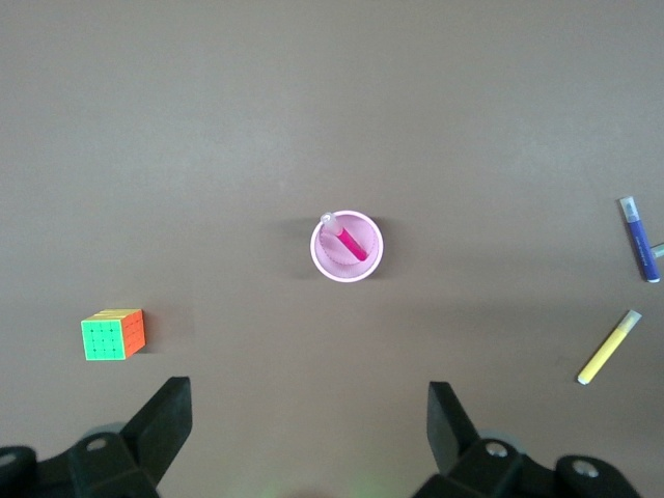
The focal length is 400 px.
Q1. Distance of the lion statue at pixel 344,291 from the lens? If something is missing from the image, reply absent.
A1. absent

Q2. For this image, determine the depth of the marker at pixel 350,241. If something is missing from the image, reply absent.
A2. 53.4 centimeters.

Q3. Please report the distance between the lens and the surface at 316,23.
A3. 55.6 centimeters.

